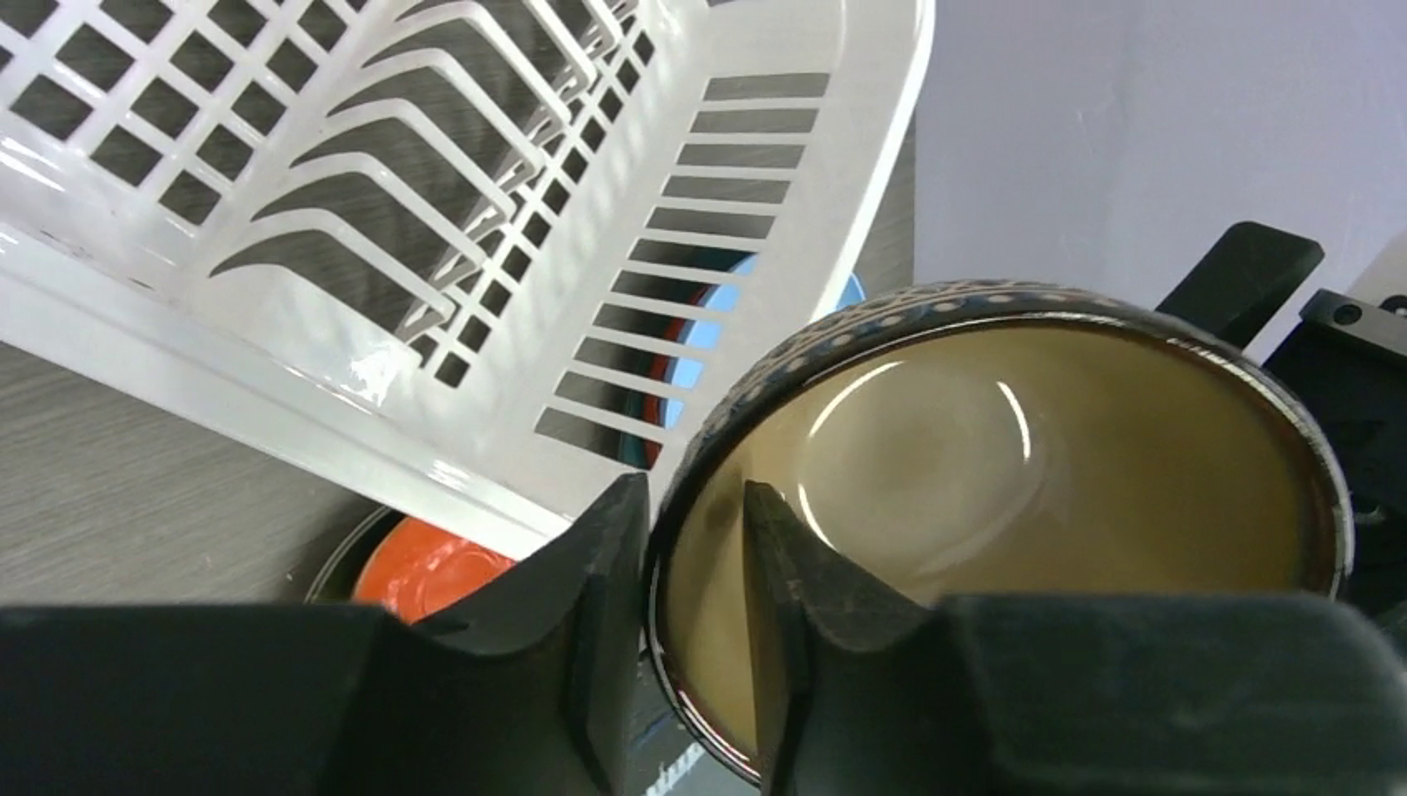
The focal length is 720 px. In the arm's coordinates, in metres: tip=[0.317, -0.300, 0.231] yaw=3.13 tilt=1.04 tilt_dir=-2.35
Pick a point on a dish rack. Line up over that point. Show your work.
Dish rack: at (379, 214)
Going straight down, the gripper lands at: (688, 488)
Error right in the picture ~ 0.041 m, after correcting for the viewing angle (in raw pixels, the point is left of the landing spot)
Error up in the picture ~ 0.063 m
Picture right, in the arm's axes = (cos(yaw), sin(yaw)) = (cos(3.13), sin(3.13)) = (-1.000, 0.012)
Picture up, in the arm's axes = (-sin(yaw), cos(yaw)) = (-0.012, -1.000)
Move = error right * picture right + error up * picture up = 0.041 * (-1.000, 0.012) + 0.063 * (-0.012, -1.000) = (-0.042, -0.063) m
New position = tip + move = (0.317, -0.300) + (-0.042, -0.063) = (0.275, -0.363) m
Distance to move = sqrt((-0.042)**2 + (-0.063)**2) = 0.076 m
Lined up to begin with (within 0.02 m)? 0.076 >= 0.02, so no
